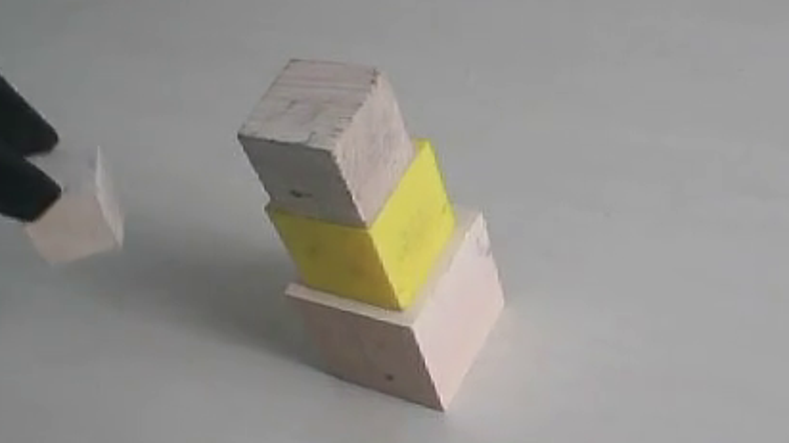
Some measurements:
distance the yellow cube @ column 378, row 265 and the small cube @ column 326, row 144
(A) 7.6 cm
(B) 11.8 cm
A
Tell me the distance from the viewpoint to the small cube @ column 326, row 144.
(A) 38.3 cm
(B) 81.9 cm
A
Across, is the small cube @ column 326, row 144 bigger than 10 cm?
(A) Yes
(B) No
B
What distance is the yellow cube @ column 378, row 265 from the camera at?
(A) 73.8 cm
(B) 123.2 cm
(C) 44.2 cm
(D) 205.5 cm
C
